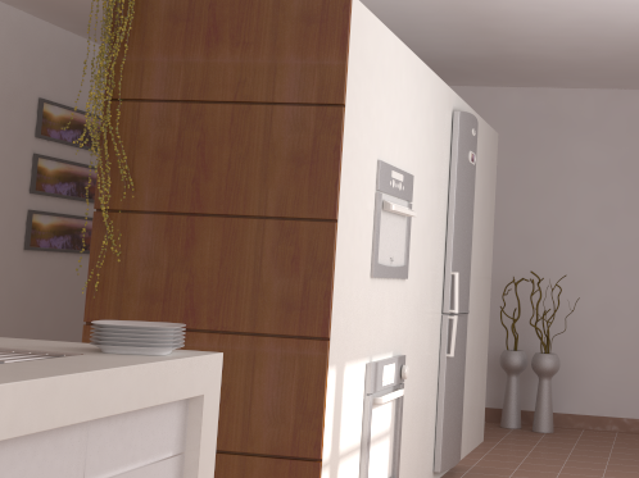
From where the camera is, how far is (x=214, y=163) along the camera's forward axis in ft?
13.3

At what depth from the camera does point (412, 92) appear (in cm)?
494

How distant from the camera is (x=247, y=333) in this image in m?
4.01

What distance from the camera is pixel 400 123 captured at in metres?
4.76

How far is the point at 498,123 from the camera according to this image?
8.50 metres

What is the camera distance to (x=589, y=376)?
27.0 feet

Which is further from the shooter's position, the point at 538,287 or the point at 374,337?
the point at 538,287

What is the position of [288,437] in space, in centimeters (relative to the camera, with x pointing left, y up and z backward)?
(10, -66, -393)

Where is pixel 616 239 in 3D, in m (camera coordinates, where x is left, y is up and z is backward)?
(-2.17, -0.01, -8.20)

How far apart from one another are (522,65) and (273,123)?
400 centimetres

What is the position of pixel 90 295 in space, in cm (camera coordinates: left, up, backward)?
(80, -19, -417)

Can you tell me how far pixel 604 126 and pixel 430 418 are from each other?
3.48 metres

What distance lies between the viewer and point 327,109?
3.94m

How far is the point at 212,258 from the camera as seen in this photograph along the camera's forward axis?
404cm

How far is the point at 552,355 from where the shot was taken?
7.91 metres

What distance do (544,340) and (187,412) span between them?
537cm

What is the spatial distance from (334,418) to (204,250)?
0.74 metres

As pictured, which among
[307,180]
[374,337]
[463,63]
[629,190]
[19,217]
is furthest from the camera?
[629,190]

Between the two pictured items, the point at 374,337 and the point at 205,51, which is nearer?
the point at 205,51

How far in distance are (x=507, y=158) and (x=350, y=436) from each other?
460cm

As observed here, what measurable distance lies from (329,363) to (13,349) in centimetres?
129

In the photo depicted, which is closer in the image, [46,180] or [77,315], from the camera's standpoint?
[46,180]

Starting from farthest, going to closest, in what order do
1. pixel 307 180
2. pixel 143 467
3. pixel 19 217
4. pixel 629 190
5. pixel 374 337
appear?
pixel 629 190 → pixel 19 217 → pixel 374 337 → pixel 307 180 → pixel 143 467
